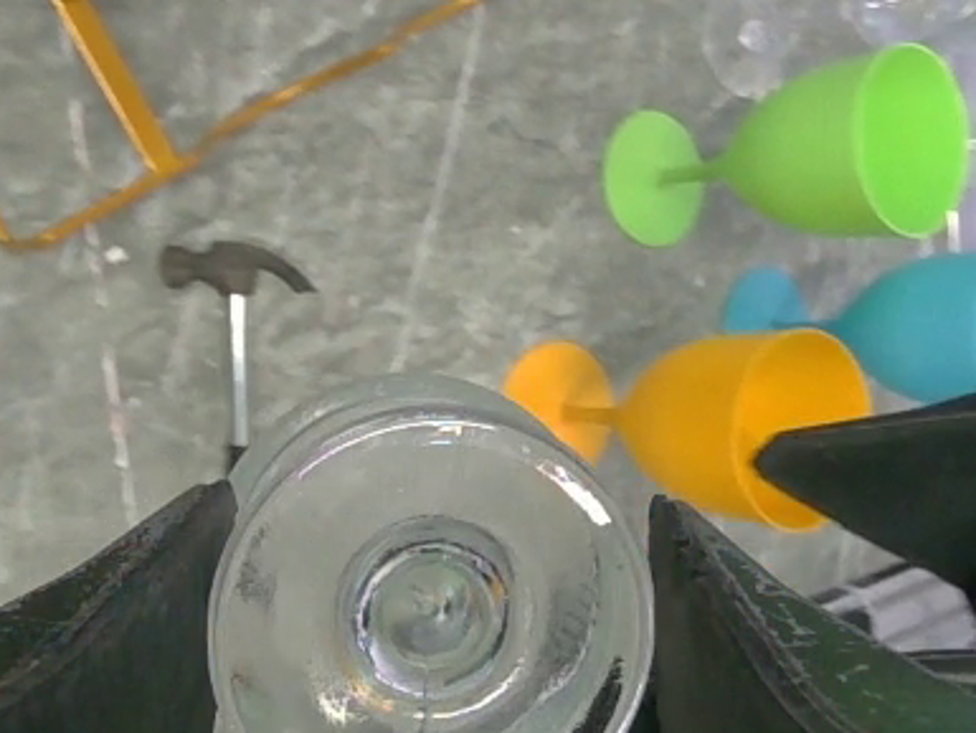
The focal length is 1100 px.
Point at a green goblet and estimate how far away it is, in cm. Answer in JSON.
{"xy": [847, 150], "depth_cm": 45.9}
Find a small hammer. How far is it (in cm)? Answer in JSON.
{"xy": [229, 265], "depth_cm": 45.7}
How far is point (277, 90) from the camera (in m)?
0.483
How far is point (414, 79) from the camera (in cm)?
52.3
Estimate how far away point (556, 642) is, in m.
0.137
